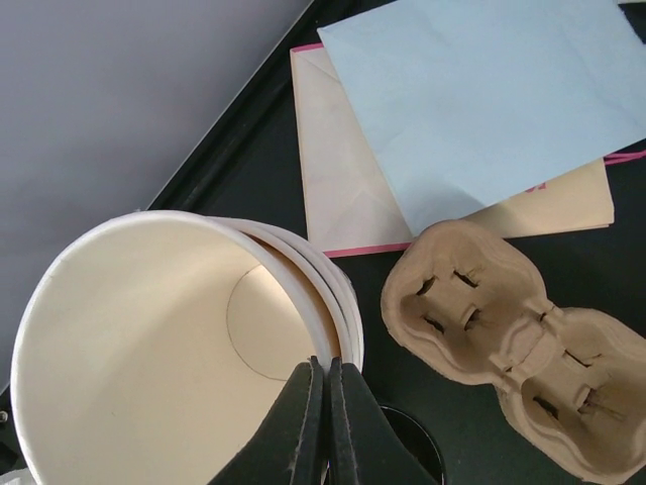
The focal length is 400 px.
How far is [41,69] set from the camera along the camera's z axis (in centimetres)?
23.3

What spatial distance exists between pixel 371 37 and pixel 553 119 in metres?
0.177

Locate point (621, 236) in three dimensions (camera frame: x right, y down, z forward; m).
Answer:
(0.269, -0.007, 0.355)

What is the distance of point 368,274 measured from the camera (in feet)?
1.155

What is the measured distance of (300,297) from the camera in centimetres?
9.5

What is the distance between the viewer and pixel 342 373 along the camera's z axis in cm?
8.2

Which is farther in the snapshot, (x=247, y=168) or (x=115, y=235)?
(x=247, y=168)

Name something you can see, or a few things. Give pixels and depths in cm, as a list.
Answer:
- nested paper cups (152,345): 14.9 cm
- flat pale-blue bag (485,101): 34.7 cm
- moulded brown pulp two-cup carrier (505,345): 27.7 cm

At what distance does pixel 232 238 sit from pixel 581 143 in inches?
14.12

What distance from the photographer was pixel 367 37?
0.358 metres

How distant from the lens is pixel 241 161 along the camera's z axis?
0.380 meters

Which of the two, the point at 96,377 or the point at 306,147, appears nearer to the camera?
the point at 96,377

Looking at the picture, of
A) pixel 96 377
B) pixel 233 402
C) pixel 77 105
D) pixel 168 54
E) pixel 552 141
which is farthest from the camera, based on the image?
pixel 552 141

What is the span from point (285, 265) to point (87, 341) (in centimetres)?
7.5

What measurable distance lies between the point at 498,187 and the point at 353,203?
0.403 feet

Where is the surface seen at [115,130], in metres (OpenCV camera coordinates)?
(-0.165, -0.090, 0.309)

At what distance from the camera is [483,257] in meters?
0.295

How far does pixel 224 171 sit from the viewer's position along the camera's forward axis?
0.380 meters
